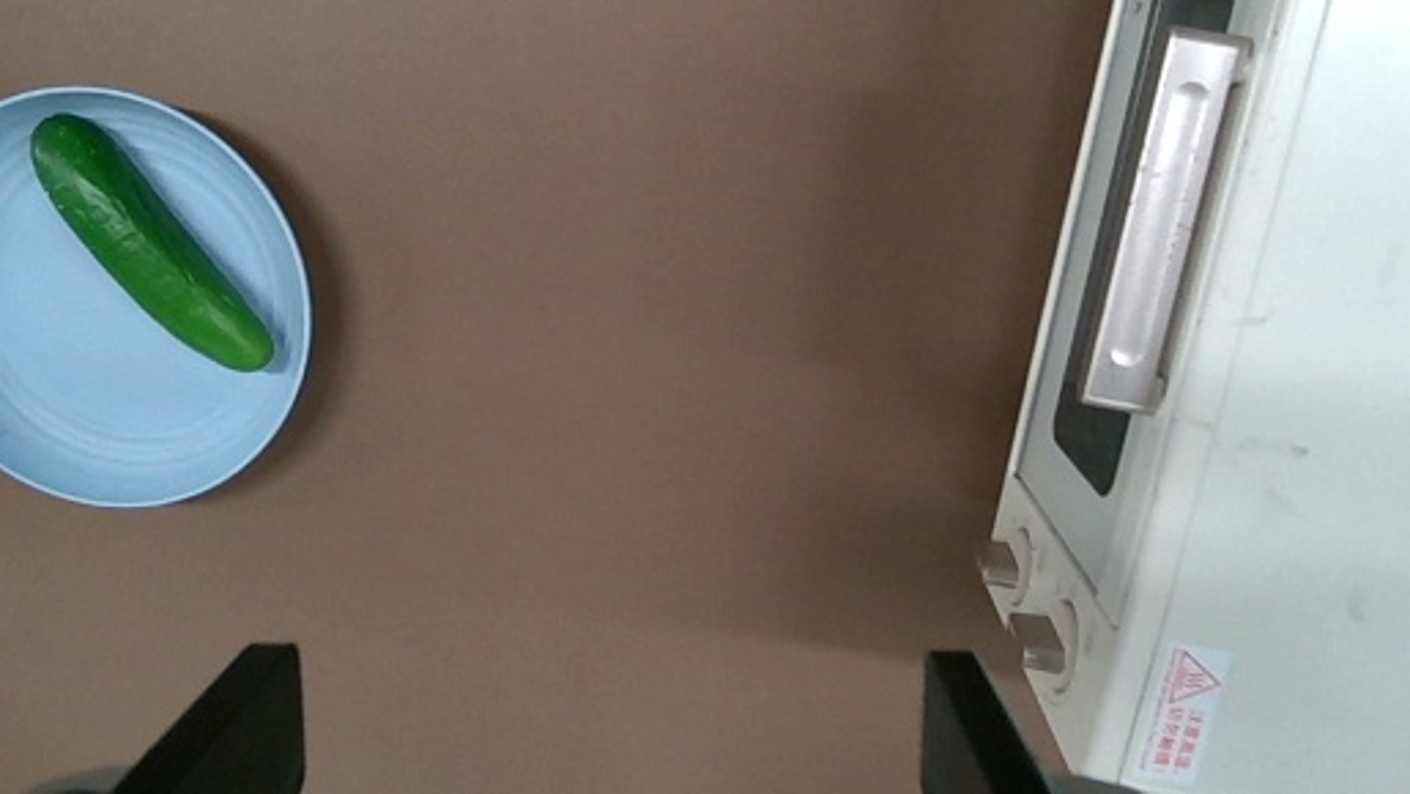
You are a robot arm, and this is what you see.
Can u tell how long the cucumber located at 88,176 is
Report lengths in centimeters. 16.1 cm
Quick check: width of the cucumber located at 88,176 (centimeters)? 4.1 cm
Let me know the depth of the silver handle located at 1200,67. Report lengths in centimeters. 35.6 cm
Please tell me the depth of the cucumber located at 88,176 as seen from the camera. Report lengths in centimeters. 53.0 cm
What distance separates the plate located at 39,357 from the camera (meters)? 0.586 m
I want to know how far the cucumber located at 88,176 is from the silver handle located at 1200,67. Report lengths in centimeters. 50.9 cm
